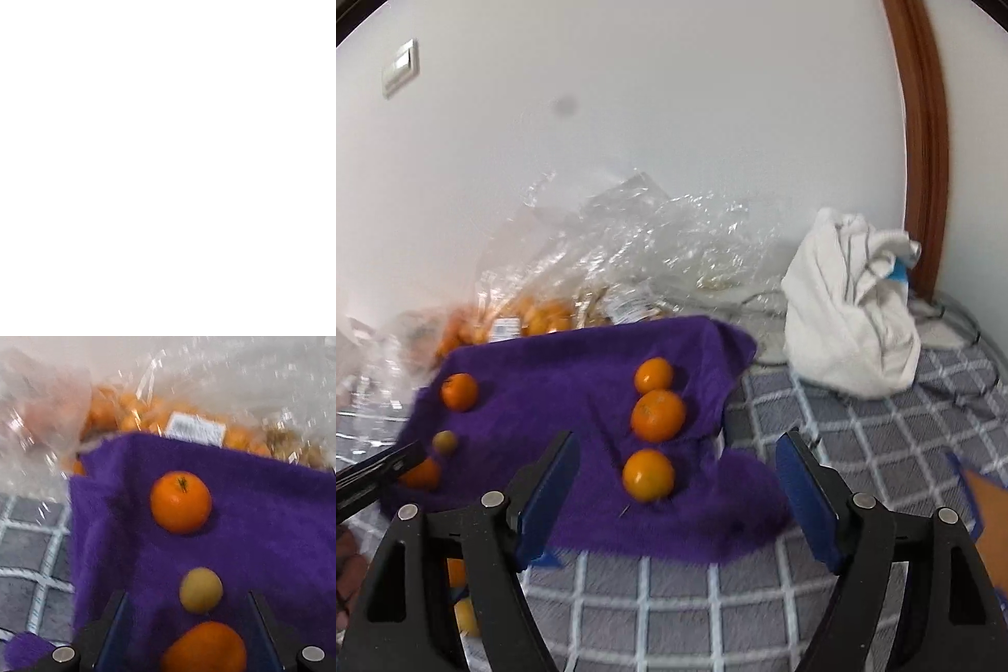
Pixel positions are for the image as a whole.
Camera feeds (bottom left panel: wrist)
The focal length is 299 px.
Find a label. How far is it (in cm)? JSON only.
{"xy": [196, 427], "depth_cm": 29.2}
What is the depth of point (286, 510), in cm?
26.5
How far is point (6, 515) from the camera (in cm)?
18.2
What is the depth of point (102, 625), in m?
0.089
